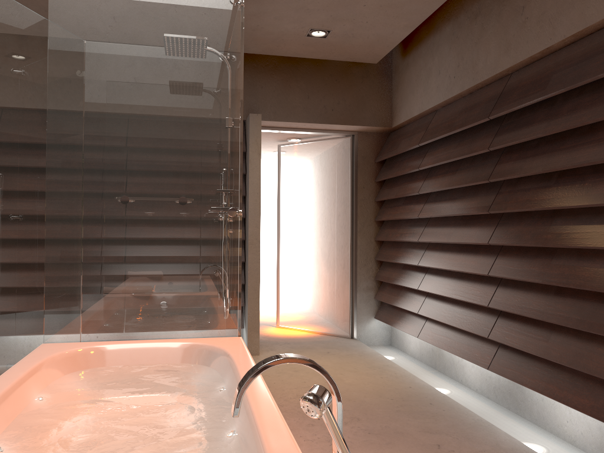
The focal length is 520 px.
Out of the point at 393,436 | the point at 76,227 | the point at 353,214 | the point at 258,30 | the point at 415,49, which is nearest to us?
the point at 76,227

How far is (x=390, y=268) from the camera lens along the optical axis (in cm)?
482

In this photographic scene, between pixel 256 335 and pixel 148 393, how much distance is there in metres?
2.43

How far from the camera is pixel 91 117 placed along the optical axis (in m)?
2.44

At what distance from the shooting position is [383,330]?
5082 mm

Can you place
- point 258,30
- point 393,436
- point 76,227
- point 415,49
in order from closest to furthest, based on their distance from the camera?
point 76,227, point 393,436, point 258,30, point 415,49

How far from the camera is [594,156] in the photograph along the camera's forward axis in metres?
2.35

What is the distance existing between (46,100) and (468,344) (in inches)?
117

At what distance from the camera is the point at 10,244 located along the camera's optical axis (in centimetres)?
268

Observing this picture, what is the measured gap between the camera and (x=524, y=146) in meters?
2.98

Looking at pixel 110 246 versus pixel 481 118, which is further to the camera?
pixel 481 118

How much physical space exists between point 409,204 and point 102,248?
8.97ft

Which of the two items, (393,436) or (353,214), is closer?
(393,436)

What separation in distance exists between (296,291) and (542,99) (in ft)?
10.9

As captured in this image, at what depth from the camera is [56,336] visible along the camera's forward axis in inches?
94.3

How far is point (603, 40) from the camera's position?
2433 mm

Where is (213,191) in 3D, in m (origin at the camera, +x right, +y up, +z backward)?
(-0.43, 0.17, -2.56)

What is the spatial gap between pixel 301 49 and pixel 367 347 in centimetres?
261

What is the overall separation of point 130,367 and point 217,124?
1.20m

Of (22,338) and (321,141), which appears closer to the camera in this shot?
(22,338)

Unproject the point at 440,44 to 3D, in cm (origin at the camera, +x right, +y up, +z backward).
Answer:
(104, 137, -395)

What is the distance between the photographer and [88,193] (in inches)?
95.8

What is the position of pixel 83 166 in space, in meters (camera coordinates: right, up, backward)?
(-1.01, 0.28, -2.43)
